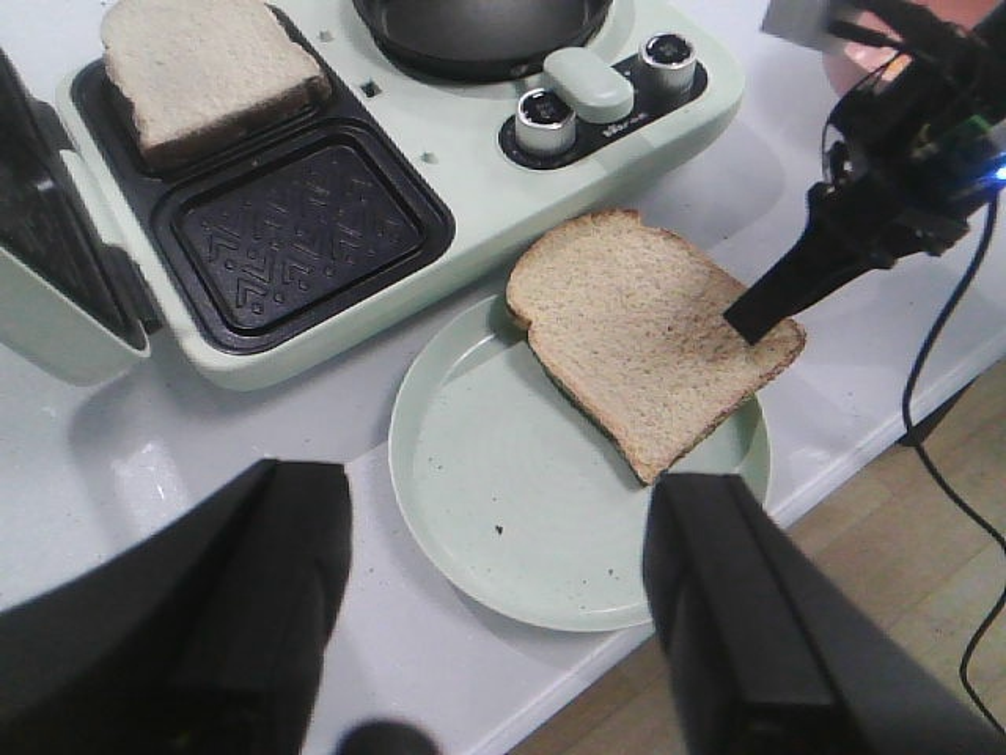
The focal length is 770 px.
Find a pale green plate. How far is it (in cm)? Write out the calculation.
Location: (503, 504)
Opposite edges: (414, 362), (620, 628)
Span in pixels = sqrt((620 - 414)^2 + (628 - 362)^2) = 336 px
Actual span: about 16.4 cm
Distance = focal length * actual span / span in pixels = 770 * 16.4 / 336 = 37.6 cm
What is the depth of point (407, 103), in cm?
45.1
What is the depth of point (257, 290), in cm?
38.8
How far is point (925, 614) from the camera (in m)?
1.196
